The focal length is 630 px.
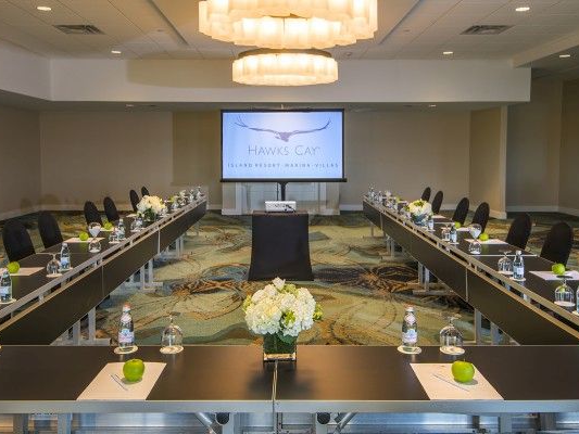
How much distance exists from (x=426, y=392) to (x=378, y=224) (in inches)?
295

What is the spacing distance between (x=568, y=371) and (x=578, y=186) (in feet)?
42.9

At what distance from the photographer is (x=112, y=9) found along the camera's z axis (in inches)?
302

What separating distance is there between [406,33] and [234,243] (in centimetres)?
426

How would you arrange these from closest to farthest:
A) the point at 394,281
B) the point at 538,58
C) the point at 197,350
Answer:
the point at 197,350 → the point at 394,281 → the point at 538,58

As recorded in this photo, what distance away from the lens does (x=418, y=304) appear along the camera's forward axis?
646 cm

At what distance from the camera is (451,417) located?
230cm

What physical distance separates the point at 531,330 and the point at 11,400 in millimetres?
2711

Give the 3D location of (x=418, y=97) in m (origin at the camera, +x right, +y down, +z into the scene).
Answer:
(2.52, -2.34, 12.41)

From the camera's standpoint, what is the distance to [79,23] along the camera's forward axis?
28.1 ft

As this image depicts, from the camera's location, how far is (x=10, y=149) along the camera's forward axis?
1407cm

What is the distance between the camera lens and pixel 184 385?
7.35ft

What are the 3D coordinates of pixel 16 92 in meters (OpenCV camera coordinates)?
(-4.54, -2.07, 10.47)

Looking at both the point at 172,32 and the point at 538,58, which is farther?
the point at 538,58

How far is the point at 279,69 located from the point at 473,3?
7.85ft

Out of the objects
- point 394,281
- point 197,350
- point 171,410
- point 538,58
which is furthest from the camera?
point 538,58

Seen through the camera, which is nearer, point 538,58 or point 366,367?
point 366,367

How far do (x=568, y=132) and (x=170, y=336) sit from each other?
14.0 meters

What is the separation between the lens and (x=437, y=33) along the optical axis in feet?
30.7

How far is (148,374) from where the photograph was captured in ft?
7.68

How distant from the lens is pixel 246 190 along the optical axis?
49.2 feet

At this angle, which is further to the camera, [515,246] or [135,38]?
[135,38]

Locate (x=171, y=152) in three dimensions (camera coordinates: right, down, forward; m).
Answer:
(-2.99, -1.63, 15.92)
